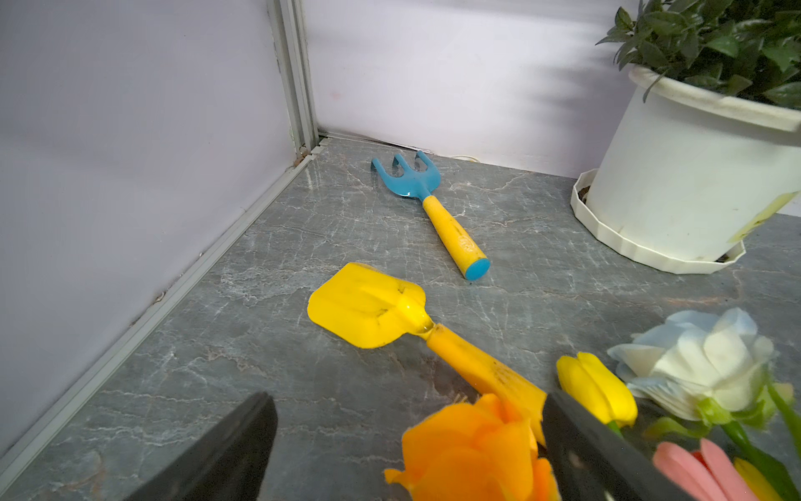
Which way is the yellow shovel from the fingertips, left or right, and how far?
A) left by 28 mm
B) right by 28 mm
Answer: A)
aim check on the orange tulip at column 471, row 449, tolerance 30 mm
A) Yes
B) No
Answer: B)
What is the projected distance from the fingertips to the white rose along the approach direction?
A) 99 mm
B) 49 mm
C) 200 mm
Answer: B)
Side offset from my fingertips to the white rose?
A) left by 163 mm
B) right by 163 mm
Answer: B)
